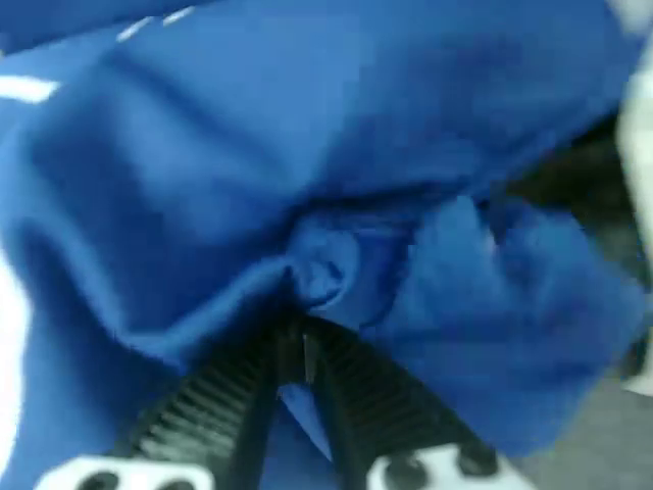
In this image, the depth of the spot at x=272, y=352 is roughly 11 centimetres.
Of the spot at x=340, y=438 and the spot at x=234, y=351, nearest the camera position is the spot at x=340, y=438.
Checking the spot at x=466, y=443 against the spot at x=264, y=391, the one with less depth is the spot at x=466, y=443.
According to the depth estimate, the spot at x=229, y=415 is 9 centimetres from the camera.
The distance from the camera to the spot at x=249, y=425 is 9 centimetres.
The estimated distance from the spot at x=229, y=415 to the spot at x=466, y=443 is 4 centimetres.
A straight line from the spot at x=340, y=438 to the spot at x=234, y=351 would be 3 centimetres long.
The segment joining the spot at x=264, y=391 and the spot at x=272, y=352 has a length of 1 centimetre.
